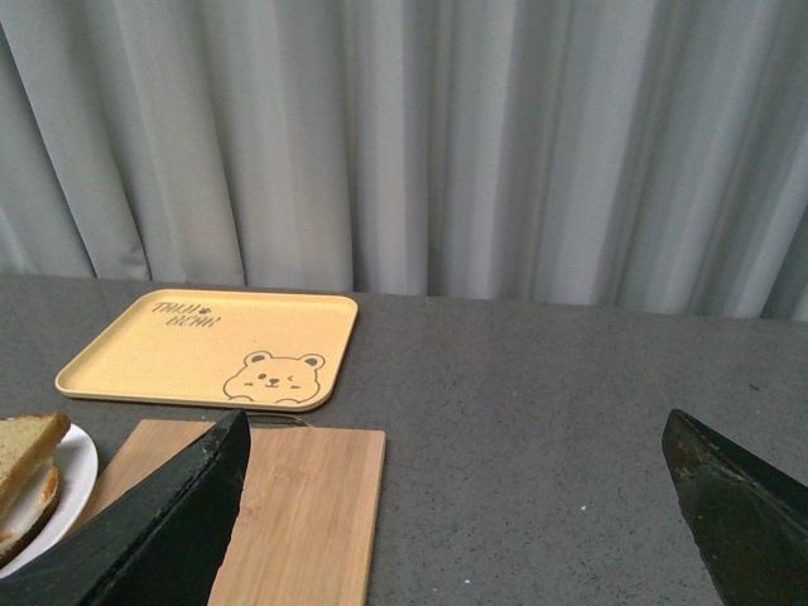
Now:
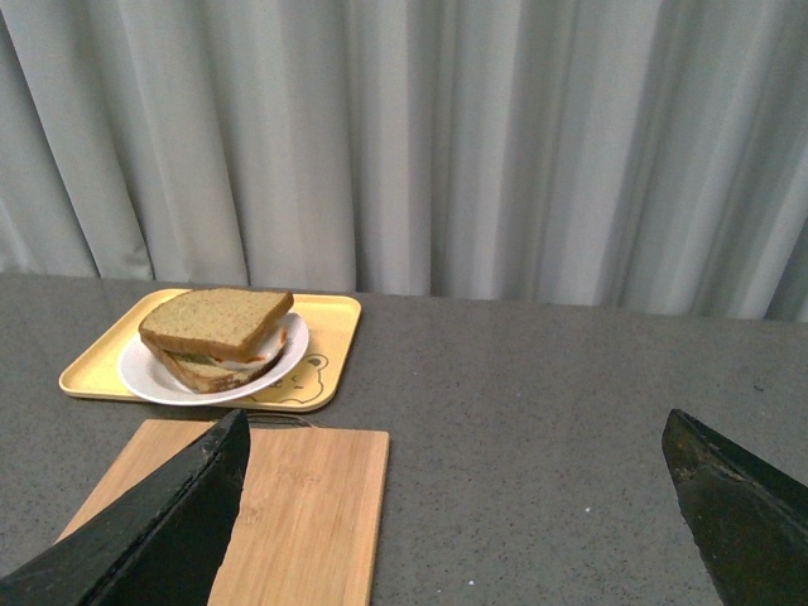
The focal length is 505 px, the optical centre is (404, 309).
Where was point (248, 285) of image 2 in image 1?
[245, 286]
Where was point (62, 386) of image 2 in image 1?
[58, 387]
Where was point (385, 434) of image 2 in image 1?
[381, 434]
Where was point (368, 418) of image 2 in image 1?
[364, 417]
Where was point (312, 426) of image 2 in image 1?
[308, 425]
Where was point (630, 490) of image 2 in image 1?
[626, 488]
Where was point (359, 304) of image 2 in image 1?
[355, 304]
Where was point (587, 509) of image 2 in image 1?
[583, 507]
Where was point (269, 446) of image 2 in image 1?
[266, 445]
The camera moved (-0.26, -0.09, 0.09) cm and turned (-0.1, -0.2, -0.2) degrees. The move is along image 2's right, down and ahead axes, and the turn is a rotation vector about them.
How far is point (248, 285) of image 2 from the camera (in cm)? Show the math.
In image 1: (245, 286)
Lens distortion: small
Corrected for the turn = (245, 286) rotated by (0.1, 0.2, 0.2) degrees = (247, 285)
Shift in x = 247 - 248 = -1 px, too small to triangulate
Depth ≈ 76.8 cm
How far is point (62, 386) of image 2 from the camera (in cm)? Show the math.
In image 1: (58, 387)
Lens distortion: small
Corrected for the turn = (58, 387) rotated by (0.1, 0.2, 0.2) degrees = (60, 385)
Shift in x = 60 - 62 = -2 px, too small to triangulate
Depth ≈ 54.2 cm
